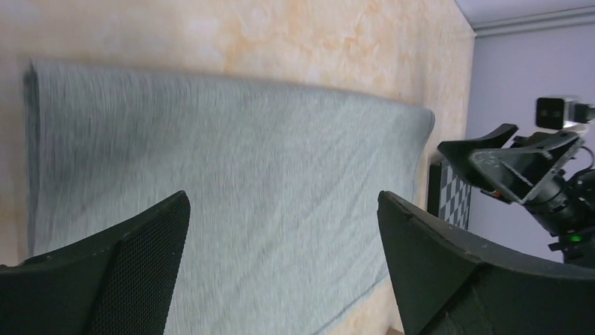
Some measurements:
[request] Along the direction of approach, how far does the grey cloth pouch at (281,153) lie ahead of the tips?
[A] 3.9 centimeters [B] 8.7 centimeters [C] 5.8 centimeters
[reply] [B]
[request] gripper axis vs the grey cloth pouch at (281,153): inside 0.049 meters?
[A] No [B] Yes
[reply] [A]
